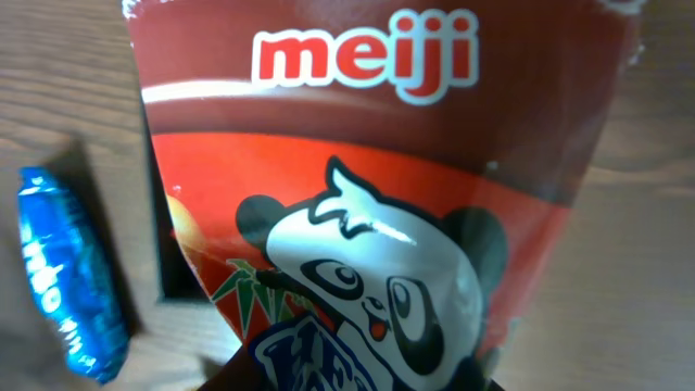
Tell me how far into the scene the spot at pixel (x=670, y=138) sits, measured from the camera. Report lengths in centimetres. 24.4 cm
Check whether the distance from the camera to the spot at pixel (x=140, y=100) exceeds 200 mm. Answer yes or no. yes
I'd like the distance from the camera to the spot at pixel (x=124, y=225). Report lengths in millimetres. 309 mm
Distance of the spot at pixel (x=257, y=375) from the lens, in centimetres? 6.2 cm
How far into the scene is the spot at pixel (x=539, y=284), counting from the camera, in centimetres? 26.8 cm
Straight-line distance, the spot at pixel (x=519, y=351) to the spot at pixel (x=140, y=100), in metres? 0.371 m
